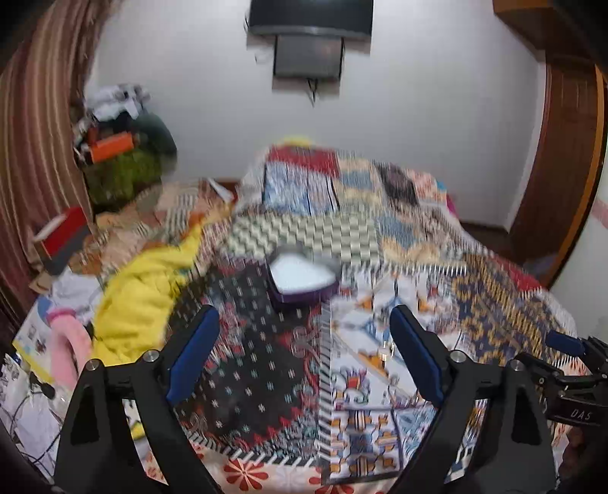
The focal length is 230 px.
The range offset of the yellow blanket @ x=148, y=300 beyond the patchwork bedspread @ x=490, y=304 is 1.7in.
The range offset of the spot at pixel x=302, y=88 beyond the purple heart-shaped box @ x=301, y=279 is 35.7in.
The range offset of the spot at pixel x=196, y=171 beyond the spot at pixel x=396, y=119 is 7.8in.
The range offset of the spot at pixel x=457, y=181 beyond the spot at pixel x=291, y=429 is 54.2in.
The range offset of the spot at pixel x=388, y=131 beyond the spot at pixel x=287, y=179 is 27.7in.
